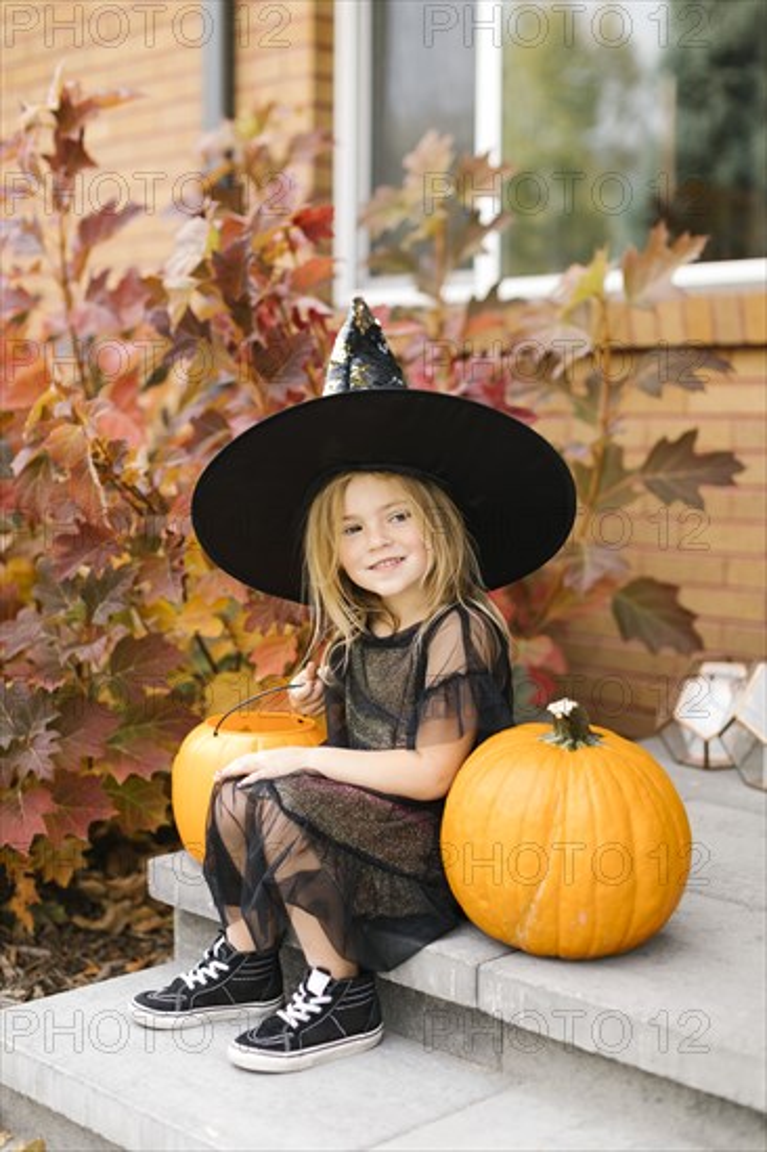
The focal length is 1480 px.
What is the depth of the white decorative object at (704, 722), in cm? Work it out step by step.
Opposite edges: (711, 661), (693, 767)
Physical size ~ 28.5 cm
Apparent size = sqrt((711 - 693)**2 + (767 - 661)**2) = 108 px
Depth = focal length * physical size / apparent size = 1480 * 28.5 / 108 = 390.6 cm
